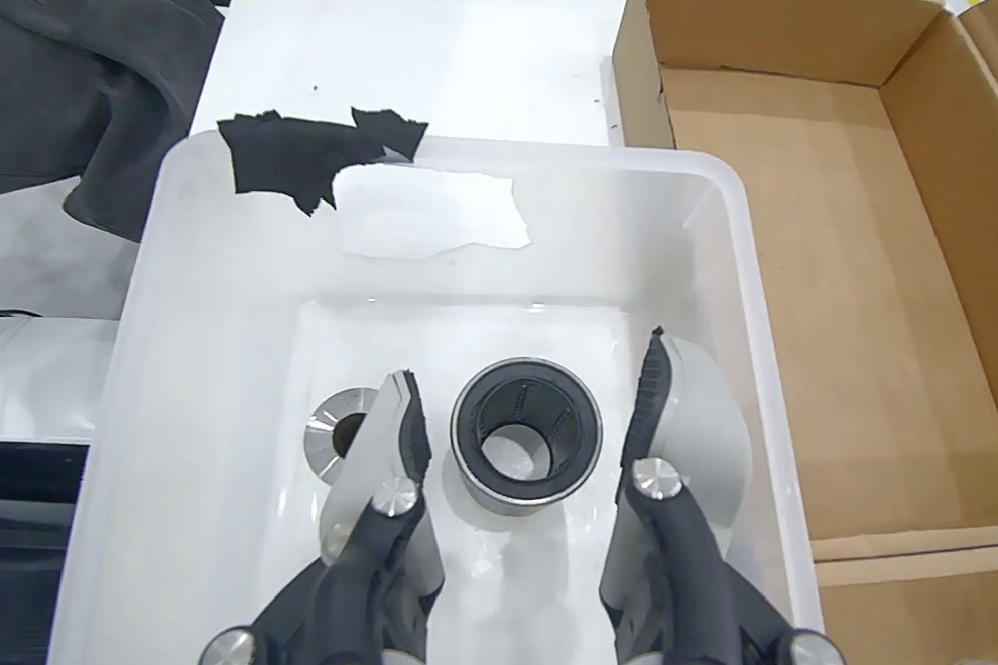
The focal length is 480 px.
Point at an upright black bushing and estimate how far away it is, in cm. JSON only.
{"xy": [577, 445], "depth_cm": 16.5}
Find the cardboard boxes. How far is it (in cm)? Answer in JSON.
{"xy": [924, 285], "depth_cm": 28.5}
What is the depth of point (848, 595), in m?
0.222
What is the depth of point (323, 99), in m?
0.291
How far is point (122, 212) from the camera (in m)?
0.409
